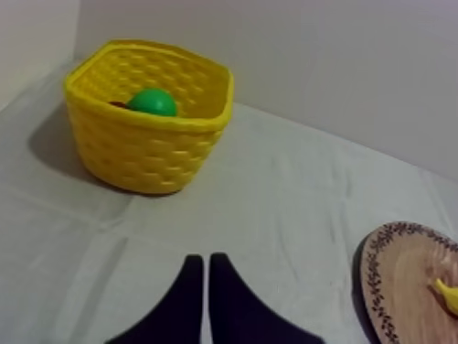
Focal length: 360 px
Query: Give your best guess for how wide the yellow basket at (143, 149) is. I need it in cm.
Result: 17.0 cm
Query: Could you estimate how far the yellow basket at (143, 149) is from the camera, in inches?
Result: 13.8 in
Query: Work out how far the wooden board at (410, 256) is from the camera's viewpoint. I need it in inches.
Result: 16.0 in
